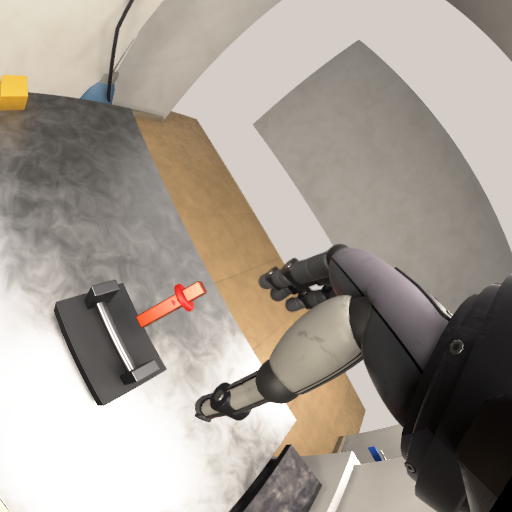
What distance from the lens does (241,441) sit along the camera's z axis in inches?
19.33

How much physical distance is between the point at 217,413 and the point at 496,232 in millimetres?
5231

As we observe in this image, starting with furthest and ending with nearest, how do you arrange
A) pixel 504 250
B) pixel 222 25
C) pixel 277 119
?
pixel 277 119 > pixel 504 250 > pixel 222 25

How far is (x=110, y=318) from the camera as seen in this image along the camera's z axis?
353mm

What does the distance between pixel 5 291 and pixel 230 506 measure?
623 millimetres

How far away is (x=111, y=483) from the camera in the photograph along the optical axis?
0.256m

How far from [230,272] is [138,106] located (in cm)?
198.3

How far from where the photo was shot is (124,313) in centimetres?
40.3

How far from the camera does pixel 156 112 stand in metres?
2.379

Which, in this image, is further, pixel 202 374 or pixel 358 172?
pixel 358 172

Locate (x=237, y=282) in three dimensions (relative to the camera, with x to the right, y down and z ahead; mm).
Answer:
(-157, 225, 2153)

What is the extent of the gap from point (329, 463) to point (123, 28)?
9.498 ft

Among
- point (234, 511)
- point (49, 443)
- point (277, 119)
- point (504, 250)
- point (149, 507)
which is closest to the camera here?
point (49, 443)

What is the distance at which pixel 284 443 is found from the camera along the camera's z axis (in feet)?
5.108

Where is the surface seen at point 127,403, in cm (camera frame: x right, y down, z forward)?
(-23.6, 27.1, 37.2)

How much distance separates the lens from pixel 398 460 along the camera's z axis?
75.6cm

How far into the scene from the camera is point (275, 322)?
88.85 inches

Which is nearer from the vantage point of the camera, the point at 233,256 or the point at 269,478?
the point at 269,478

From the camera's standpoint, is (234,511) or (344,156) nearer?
(234,511)

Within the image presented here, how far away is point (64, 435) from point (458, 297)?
5.285 meters

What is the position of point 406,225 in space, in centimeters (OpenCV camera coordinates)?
(269.3, -54.6, 398.9)

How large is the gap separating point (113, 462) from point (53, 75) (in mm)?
2146

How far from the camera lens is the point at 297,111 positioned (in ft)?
15.141
